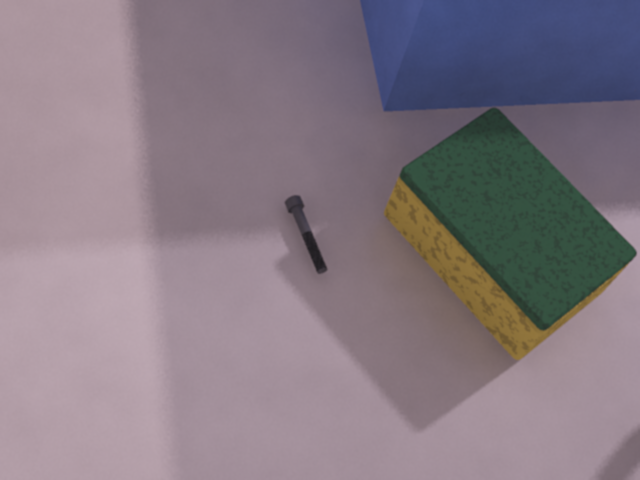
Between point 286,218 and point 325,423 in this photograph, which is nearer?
point 325,423

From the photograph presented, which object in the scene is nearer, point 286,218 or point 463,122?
point 286,218

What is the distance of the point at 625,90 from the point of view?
529 mm

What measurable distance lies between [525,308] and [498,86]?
0.124 meters

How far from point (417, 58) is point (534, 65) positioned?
5.8cm

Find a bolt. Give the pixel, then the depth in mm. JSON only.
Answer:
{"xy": [305, 231], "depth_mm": 470}

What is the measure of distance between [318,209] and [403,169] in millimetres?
49

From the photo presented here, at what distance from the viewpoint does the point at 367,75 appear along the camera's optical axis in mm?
521

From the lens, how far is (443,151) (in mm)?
460

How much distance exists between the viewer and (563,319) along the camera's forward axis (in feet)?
1.478

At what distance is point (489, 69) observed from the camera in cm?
49.5

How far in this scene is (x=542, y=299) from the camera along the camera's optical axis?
435 millimetres

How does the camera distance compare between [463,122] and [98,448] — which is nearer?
[98,448]

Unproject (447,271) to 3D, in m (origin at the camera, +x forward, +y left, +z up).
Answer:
(0.467, -0.054, -0.013)

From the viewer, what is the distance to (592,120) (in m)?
0.529

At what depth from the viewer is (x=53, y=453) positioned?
417mm

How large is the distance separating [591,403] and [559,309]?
0.053 meters

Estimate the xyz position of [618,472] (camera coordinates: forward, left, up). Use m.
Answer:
(0.448, -0.122, -0.095)
